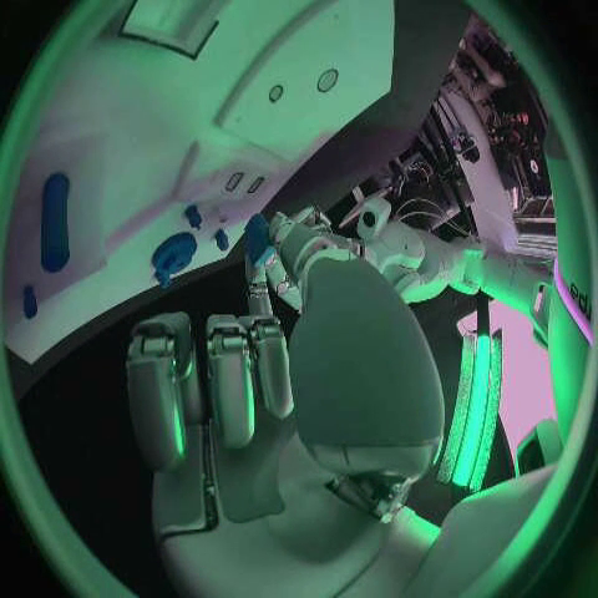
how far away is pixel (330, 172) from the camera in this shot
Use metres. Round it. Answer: 0.31 m
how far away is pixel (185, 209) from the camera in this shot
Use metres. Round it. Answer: 0.15 m
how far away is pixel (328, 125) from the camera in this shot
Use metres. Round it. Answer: 0.16 m
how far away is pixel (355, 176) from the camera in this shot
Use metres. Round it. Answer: 0.43 m
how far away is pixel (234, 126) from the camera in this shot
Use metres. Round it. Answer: 0.10 m
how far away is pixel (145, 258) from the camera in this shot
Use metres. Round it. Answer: 0.15 m
